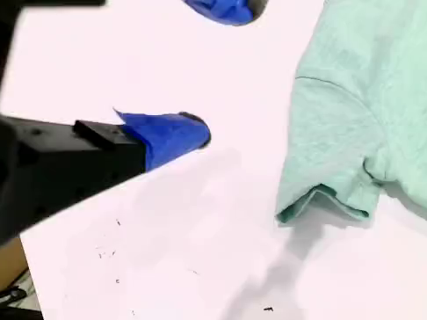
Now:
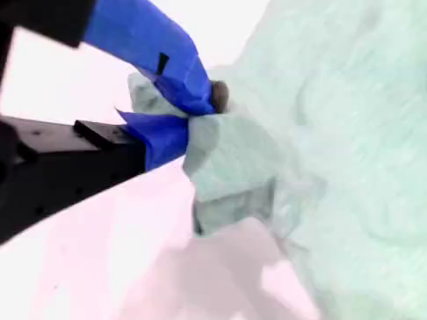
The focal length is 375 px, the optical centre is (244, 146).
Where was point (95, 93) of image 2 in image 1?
[133, 104]
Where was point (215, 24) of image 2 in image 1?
[230, 38]
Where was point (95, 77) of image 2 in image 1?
[134, 93]
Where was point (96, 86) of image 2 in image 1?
[134, 99]
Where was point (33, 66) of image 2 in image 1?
[81, 95]
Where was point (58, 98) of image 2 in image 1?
[101, 114]
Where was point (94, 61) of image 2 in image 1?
[133, 82]
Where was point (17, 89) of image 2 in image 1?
[65, 115]
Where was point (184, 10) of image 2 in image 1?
[206, 34]
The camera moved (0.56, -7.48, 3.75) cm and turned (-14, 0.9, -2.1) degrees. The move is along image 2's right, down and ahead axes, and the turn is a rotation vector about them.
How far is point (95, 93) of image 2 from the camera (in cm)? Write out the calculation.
Match in image 1: (133, 104)
Lens distortion: small
Corrected for the turn = (133, 104) rotated by (14, -0.9, 2.1) degrees = (123, 2)
Parallax in y = 2 - 93 = -91 px
Pixels from centre = 2 - 146 = -144 px
Depth = (focal length * move down - pixels from centre * move ahead) / parallax = (375 * (-7.48) - (-144) * 3.75) / (-91) = (-2805 - (-540)) / (-91) = -2265 / (-91) = 24.9 cm
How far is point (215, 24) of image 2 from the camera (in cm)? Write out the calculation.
Match in image 1: (230, 38)
Lens distortion: too large to triangulate
Estimated depth ~ 19.9 cm
